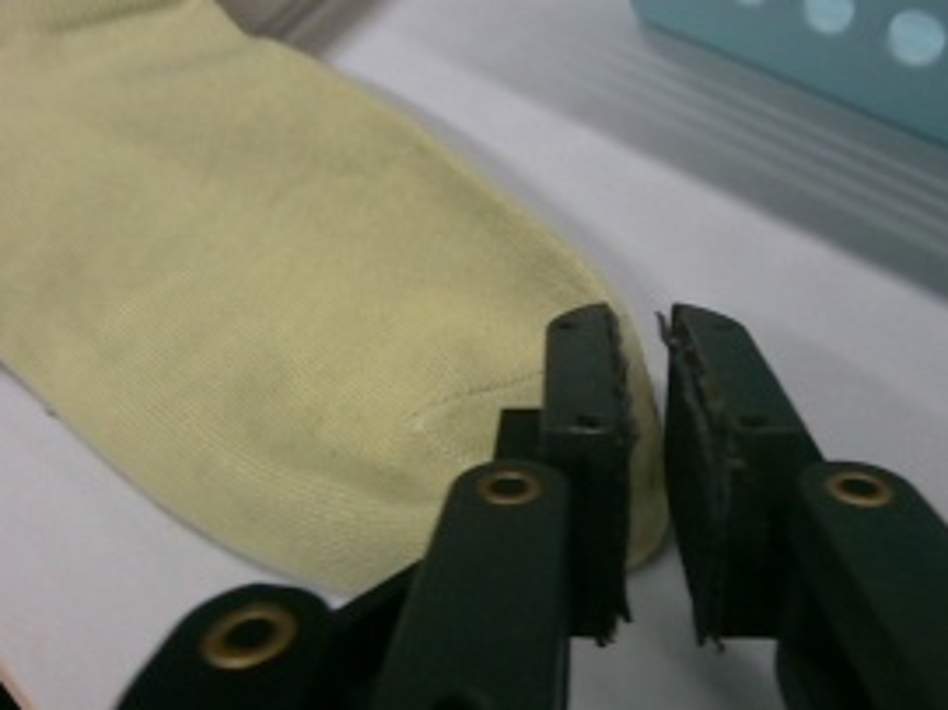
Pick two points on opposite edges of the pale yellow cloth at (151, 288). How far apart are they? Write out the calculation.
Physical span ≈ 7.6 cm
Edge pixels: (61, 411), (316, 66)
Span in the image = √((316 - 61)² + (411 - 66)²) = 429 px
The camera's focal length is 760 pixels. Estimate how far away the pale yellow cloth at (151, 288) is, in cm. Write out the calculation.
Distance = focal length · physical span / span in the image = 760 · 7.6 / 429 = 13.5 cm
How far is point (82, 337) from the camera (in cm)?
13.2
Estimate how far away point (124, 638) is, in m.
0.11
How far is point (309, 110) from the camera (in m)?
0.14
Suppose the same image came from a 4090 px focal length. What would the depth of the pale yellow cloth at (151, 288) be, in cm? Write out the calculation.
Distance = focal length · physical span / span in the image = 4090 · 7.6 / 429 = 72.5 cm
